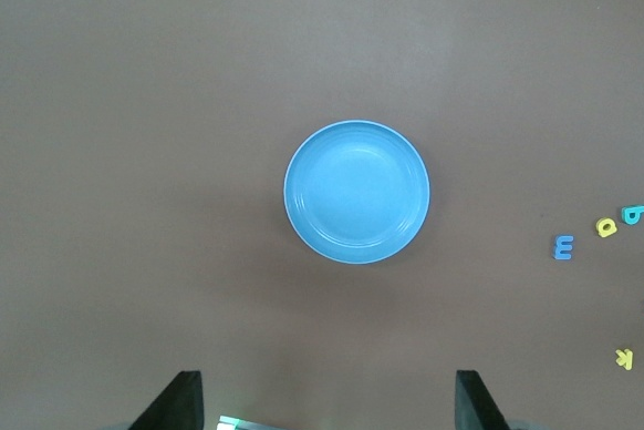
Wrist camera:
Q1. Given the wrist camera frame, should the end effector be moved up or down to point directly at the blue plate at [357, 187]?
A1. up

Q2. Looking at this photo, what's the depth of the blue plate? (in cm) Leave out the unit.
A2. 59.6

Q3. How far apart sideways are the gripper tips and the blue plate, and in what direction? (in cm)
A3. right by 1.0

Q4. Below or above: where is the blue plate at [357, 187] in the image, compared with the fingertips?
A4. above

